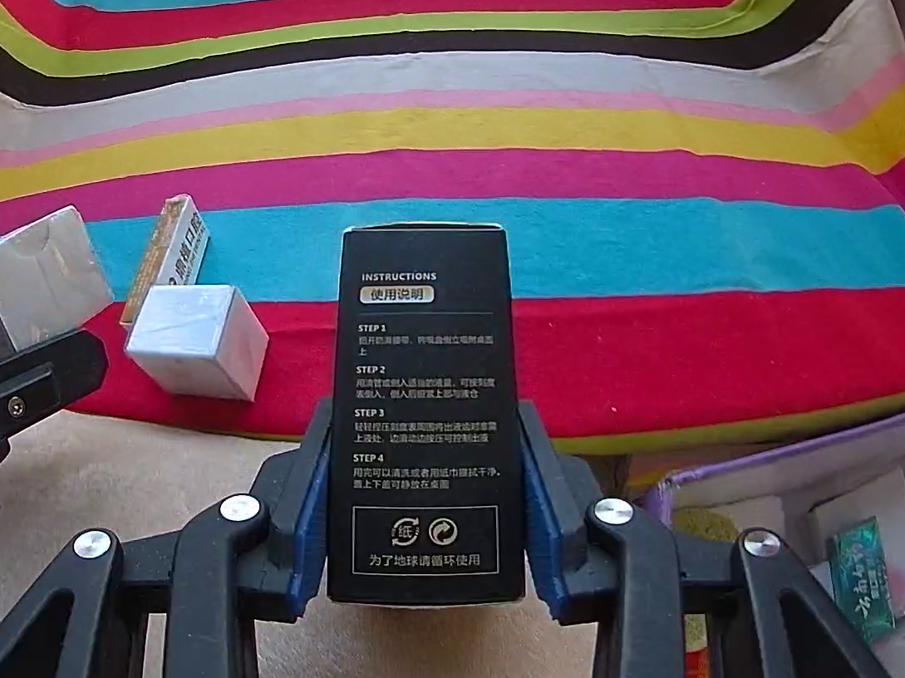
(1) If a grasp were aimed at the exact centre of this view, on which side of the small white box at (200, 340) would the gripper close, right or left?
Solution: right
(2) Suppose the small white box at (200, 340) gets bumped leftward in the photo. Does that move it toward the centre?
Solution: no
